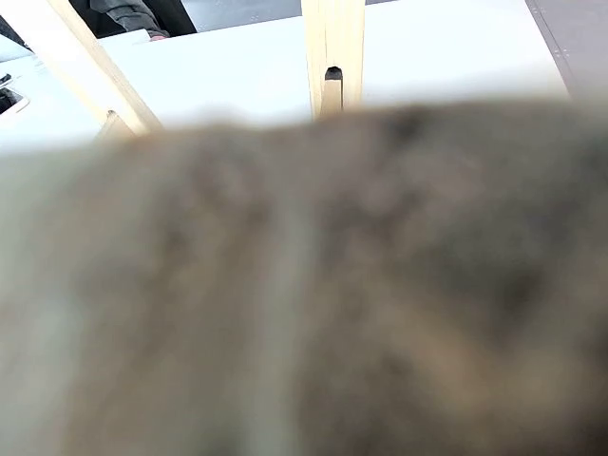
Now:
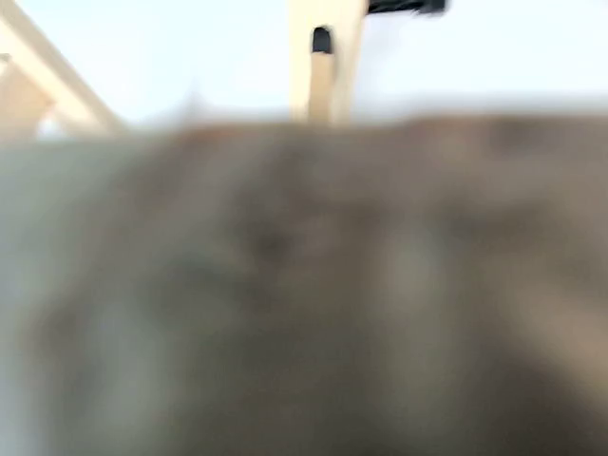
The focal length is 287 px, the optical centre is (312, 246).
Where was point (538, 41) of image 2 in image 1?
[442, 63]
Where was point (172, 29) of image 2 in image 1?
hidden
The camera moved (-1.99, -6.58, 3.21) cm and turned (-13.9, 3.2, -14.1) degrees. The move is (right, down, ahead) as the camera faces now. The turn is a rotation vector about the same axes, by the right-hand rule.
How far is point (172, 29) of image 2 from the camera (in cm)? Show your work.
Same point in image 1: hidden, so can't triangulate
Depth by eye ≈ 34.3 cm
